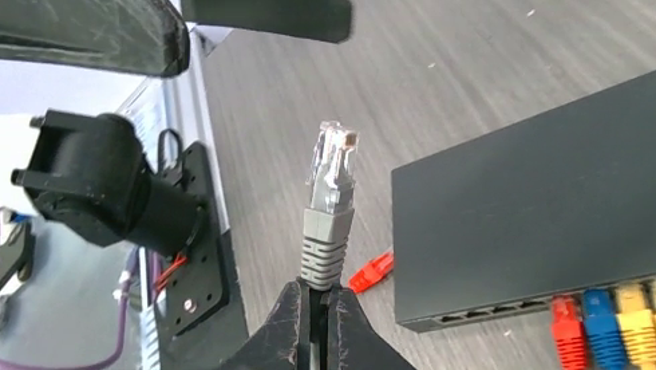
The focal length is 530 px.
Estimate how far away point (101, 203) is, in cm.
37.9
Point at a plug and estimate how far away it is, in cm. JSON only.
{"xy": [331, 182], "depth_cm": 13.6}
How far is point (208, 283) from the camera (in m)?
0.436
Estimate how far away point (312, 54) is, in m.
0.477
